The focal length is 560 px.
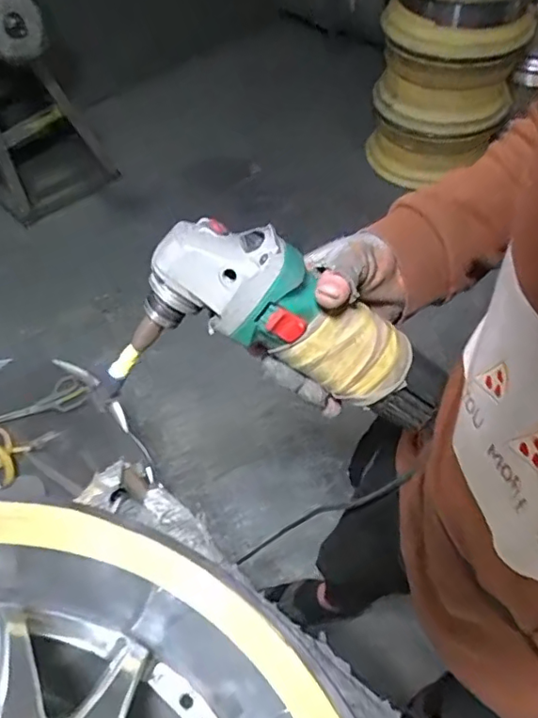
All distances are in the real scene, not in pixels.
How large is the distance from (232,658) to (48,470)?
55.0cm

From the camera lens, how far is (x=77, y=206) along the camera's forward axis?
1757 mm

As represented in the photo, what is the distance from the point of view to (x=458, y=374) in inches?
16.04

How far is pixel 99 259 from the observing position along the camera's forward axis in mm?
1840

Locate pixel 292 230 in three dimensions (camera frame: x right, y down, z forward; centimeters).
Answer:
(7.2, -40.0, 174.0)

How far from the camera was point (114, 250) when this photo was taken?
1859 mm

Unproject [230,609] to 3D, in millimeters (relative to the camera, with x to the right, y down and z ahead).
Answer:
(-33, 216, 476)

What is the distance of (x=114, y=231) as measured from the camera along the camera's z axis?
71.46 inches

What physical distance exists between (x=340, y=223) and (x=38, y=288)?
98.3 centimetres

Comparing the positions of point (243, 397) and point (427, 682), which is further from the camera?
point (243, 397)

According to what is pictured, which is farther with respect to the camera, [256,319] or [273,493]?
[273,493]

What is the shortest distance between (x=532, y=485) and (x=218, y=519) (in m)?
1.033

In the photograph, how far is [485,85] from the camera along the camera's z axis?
5.130ft

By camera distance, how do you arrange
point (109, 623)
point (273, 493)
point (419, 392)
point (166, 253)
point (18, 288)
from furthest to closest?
point (18, 288) → point (273, 493) → point (109, 623) → point (419, 392) → point (166, 253)

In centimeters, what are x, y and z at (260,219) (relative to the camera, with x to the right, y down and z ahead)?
(-2.8, -43.5, 175.3)

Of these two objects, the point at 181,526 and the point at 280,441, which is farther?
the point at 280,441

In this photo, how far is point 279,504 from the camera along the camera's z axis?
1275mm

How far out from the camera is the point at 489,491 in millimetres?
331

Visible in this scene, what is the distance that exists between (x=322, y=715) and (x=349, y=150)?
1.696m

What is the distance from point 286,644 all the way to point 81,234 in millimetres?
1587

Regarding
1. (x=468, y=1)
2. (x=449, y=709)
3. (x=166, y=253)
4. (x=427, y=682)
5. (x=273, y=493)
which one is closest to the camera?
(x=166, y=253)

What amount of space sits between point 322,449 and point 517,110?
124.5cm

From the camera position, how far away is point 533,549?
0.293 meters
